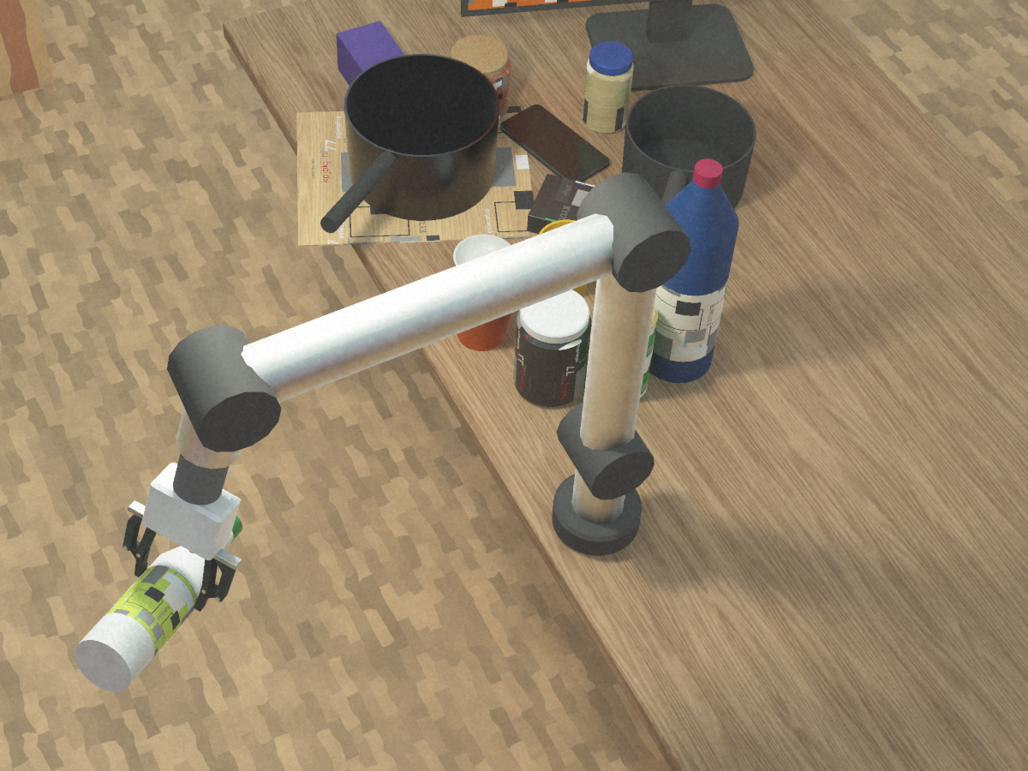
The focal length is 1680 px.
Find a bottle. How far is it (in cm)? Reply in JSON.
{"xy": [143, 618], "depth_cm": 155.5}
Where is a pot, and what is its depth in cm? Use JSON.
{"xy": [688, 139], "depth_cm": 230.7}
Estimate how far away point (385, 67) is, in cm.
222.2
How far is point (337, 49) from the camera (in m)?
2.347
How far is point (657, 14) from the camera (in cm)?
239.0
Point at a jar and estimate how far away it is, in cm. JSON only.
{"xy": [552, 349], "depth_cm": 191.5}
